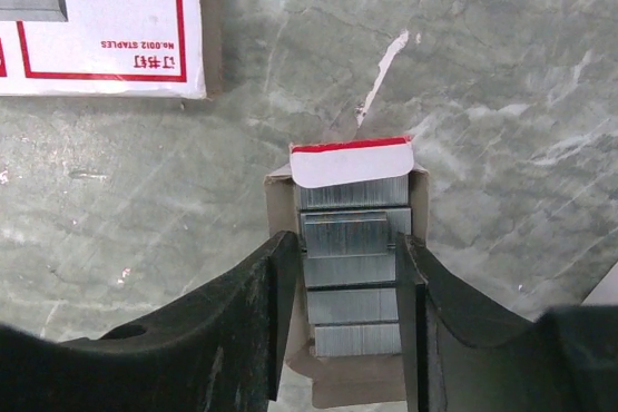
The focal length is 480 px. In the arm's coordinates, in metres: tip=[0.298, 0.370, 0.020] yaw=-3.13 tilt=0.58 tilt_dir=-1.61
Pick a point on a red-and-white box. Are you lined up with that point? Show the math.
Red-and-white box: at (61, 20)
Spot straight below the gripper: (345, 241)
Gap right in the image ≈ -0.071 m
Gap up in the image ≈ 0.066 m
Image right, in the arm's axes = (cos(yaw), sin(yaw)) = (cos(-3.13), sin(-3.13)) = (-1.000, -0.012)
Image up, in the arm's axes = (-sin(yaw), cos(yaw)) = (0.012, -1.000)
Move = gap right × image right + gap up × image up = -0.071 × (-1.000, -0.012) + 0.066 × (0.012, -1.000) = (0.072, -0.065) m
New position = tip + move = (0.298, 0.370) + (0.072, -0.065) = (0.370, 0.305) m
Length of the move = √(0.072² + (-0.065)²) = 0.097 m
Lined up (within 0.02 m)? 0.097 ≥ 0.02, so no
